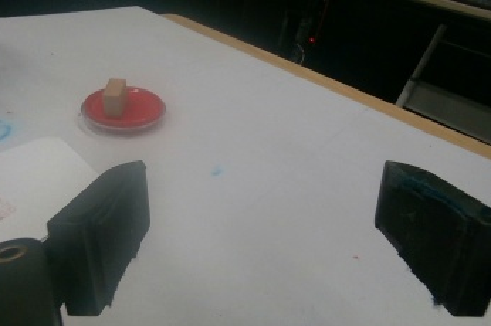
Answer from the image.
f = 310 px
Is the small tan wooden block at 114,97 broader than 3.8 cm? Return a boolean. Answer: false
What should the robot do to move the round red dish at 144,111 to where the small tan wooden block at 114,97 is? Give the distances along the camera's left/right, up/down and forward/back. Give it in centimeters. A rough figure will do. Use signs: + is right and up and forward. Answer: (-2, 1, -3)
